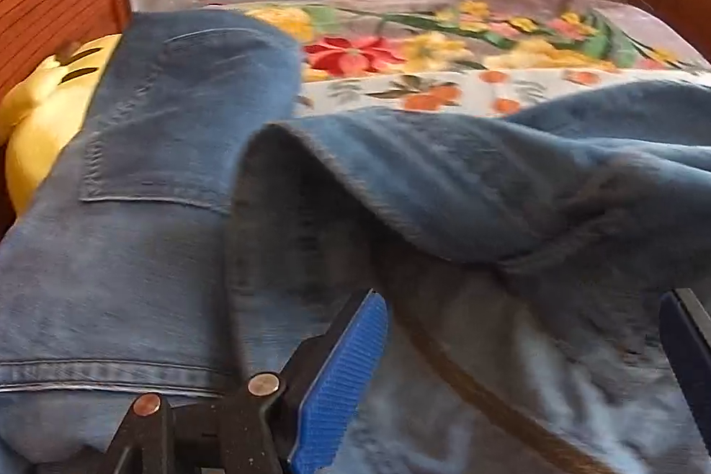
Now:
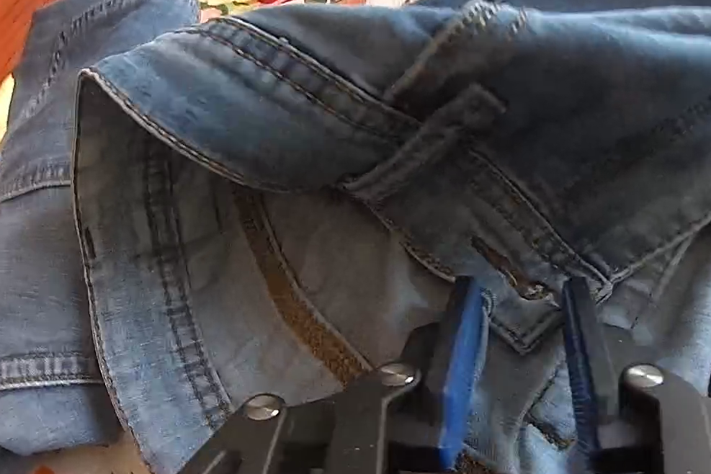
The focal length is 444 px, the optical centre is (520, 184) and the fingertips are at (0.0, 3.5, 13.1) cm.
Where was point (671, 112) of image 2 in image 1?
out of view
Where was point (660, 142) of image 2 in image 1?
out of view
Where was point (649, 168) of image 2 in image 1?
out of view
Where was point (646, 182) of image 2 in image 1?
out of view
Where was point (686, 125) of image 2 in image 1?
out of view
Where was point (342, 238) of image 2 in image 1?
[478, 302]
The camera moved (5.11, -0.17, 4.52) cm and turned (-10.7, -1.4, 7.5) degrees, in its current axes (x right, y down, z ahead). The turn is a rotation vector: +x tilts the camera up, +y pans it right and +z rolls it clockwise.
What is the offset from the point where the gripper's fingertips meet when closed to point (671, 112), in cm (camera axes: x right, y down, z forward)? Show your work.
In image 1: out of view, so can't triangulate
Estimated depth ≈ 13.6 cm
Right of the camera ≈ 4.9 cm
Down from the camera ≈ -2.3 cm
Offset = (right, down, depth) − fingertips = (4.9, -2.3, 13.6) − (0.0, 3.5, 13.1) = (4.9, -5.8, 0.5) cm
Is that point where the fingertips would close? no
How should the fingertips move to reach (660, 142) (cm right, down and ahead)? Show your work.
In image 1: out of view, so can't triangulate
Estimated depth ≈ 14.1 cm
Right of the camera ≈ 4.6 cm
Down from the camera ≈ -1.4 cm
Offset = (right, down, depth) − fingertips = (4.6, -1.4, 14.1) − (0.0, 3.5, 13.1) = (4.6, -4.9, 1.0) cm
Is that point where the fingertips would close? no
